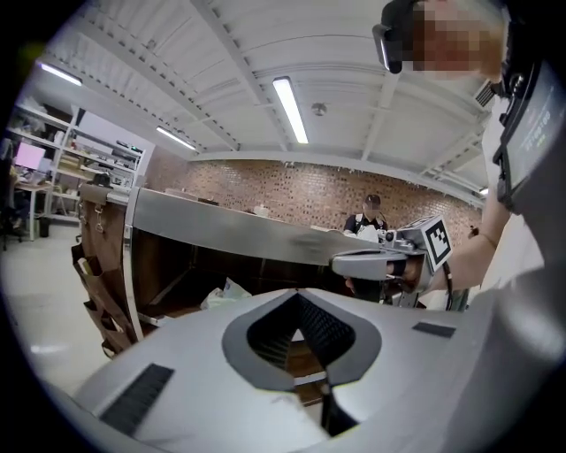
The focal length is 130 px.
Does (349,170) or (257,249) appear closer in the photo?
(257,249)

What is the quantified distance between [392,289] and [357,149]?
9.107 feet

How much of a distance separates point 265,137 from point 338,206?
207.5cm

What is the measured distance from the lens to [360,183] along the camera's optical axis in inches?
87.02

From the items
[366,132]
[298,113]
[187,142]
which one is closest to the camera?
[298,113]

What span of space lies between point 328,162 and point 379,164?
0.998m

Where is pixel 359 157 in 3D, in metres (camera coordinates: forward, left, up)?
(2.242, -1.360, 1.298)

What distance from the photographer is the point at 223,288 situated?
0.459m

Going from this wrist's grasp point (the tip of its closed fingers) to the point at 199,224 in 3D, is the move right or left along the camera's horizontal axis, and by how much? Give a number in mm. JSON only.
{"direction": "left", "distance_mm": 162}

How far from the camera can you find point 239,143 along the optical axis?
9.700 ft

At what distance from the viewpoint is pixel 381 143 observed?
5.853 ft

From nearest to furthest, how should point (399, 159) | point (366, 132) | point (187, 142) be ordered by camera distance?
point (366, 132) < point (399, 159) < point (187, 142)

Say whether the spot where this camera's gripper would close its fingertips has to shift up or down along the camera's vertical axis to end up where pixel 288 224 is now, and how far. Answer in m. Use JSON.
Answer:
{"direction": "up", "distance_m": 0.055}

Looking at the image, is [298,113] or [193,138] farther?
[193,138]

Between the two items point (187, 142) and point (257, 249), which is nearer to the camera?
point (257, 249)

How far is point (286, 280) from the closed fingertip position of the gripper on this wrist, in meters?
0.631

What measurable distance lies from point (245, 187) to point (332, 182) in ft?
5.905

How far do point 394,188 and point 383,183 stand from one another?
23.8 cm

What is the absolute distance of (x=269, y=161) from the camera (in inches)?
106.27

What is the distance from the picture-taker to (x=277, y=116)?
1.895 meters

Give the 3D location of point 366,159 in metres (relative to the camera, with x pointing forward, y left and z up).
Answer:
(2.170, -1.467, 1.240)

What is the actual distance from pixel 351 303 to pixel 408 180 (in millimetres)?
3012

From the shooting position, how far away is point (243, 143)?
2927 mm

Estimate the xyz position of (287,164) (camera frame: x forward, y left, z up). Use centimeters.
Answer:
(259.7, 1.9, 125.5)

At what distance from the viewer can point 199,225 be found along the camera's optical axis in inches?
8.09

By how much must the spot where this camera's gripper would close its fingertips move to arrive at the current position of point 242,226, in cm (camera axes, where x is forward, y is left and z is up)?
(11.8, 8.9, 5.0)

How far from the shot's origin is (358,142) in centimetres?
199.2
